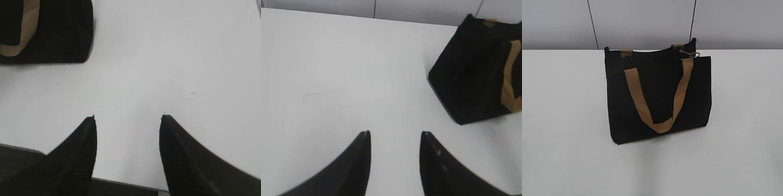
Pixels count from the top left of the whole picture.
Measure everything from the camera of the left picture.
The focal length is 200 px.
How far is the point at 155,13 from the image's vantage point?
490mm

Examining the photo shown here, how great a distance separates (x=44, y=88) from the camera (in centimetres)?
38.1

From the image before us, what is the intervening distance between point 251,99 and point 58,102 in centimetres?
35.1

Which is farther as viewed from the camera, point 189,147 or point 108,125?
point 108,125

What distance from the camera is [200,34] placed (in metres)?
0.45

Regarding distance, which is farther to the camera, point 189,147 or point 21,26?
point 21,26

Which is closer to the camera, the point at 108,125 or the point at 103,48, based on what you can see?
the point at 108,125

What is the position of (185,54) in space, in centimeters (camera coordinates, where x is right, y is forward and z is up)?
(11.4, 42.4, 7.7)

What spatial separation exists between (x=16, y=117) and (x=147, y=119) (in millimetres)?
227

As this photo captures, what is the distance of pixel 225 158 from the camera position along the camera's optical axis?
1.034 ft

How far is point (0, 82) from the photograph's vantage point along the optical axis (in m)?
0.39

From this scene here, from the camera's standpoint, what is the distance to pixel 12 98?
0.37 m

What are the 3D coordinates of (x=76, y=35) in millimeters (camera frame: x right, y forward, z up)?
(-102, 371, 101)

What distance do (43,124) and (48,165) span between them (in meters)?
0.30

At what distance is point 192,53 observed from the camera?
0.42 m

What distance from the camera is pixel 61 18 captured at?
339 mm

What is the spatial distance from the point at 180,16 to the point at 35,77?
35.4cm
